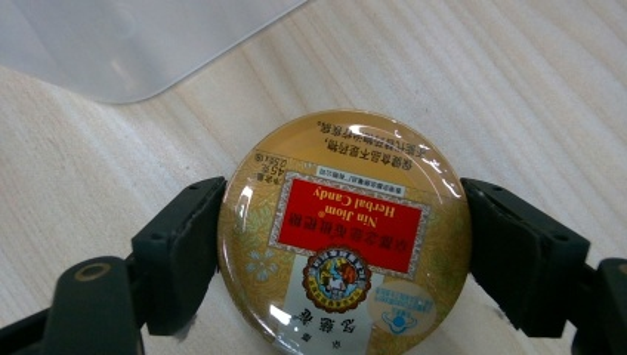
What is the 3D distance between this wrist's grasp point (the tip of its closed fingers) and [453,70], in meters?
0.060

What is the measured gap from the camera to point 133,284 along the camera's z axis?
0.060m

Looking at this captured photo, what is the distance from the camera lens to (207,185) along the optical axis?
86 millimetres

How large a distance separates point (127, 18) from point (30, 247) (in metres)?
0.084

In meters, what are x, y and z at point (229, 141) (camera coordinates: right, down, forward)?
(-0.028, -0.012, 0.109)

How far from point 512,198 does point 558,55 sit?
0.239 feet

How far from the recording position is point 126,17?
0.110m

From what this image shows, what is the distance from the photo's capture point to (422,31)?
0.113 m

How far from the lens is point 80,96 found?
0.108 metres

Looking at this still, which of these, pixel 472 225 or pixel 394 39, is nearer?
pixel 472 225

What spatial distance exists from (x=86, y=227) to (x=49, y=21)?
72 mm

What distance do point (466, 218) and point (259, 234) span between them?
1.97 inches

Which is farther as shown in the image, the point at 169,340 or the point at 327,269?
the point at 169,340

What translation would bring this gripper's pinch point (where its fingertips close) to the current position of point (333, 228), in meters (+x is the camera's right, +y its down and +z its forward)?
(-0.004, 0.006, -0.037)

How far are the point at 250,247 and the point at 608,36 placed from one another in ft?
0.472

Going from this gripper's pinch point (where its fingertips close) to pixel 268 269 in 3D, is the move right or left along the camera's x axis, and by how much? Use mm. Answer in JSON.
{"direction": "left", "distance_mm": 19}

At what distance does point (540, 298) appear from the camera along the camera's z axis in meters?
0.063

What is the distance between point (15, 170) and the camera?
0.107 metres

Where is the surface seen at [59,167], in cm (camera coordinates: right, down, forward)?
(-8.5, -0.3, 10.7)

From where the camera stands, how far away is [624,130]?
0.374 ft

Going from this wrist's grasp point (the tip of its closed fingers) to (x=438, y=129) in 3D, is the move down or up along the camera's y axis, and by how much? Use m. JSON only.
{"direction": "up", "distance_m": 0.023}

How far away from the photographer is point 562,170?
0.113 meters

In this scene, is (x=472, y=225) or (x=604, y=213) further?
(x=604, y=213)

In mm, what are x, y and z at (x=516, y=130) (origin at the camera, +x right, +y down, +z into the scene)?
(72, -16, 113)

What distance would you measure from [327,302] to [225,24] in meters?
0.095
